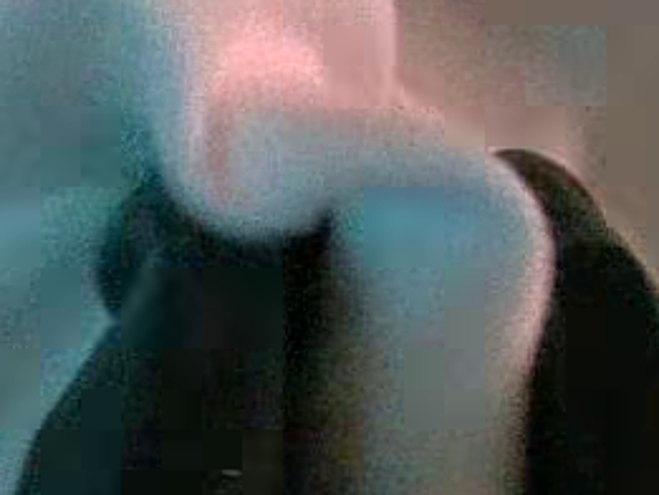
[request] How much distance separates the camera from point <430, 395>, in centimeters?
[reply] Estimated at 6.7 centimeters.
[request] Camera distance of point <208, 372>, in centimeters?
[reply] It's roughly 6.1 centimeters from the lens.
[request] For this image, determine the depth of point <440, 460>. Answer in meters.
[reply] About 0.066 meters.
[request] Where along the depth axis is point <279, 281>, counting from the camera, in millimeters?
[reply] Somewhere near 68 millimeters.
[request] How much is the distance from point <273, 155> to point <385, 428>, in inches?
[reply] Roughly 0.8 inches in a straight line.
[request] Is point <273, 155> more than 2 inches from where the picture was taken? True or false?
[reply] true
